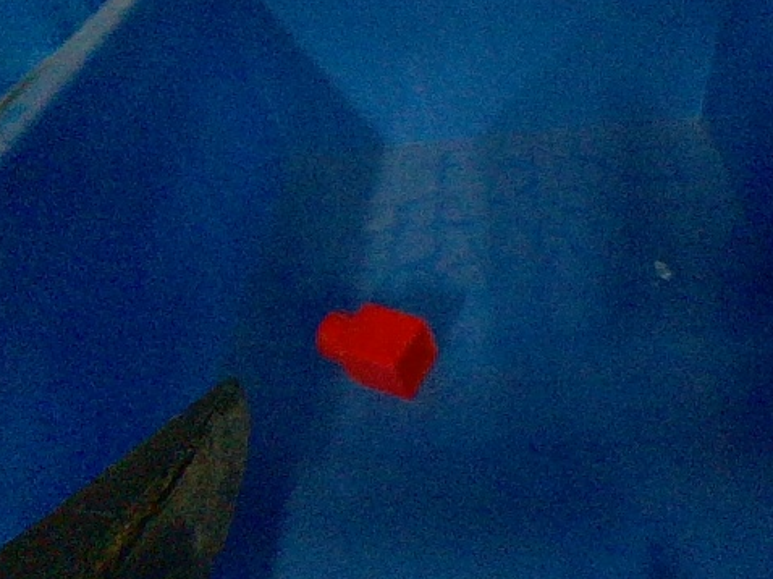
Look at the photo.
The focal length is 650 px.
**Question:** What distance is the small red plastic block at (379, 350) from the camera at? [inches] A rough figure will do.
**Answer:** 13 inches

